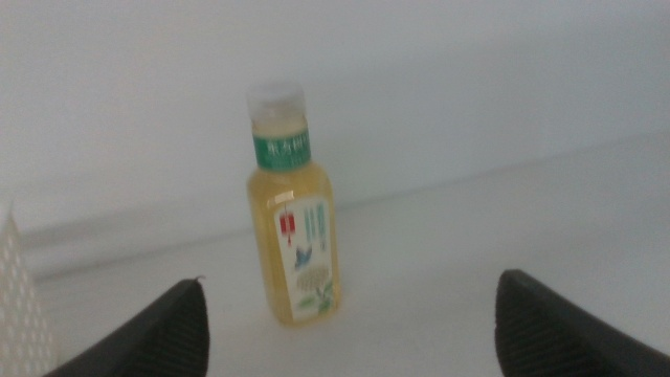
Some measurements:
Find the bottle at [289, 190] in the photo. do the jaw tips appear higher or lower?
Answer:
lower
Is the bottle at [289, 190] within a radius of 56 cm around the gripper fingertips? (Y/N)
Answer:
Y
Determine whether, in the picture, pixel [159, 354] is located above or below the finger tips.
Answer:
below
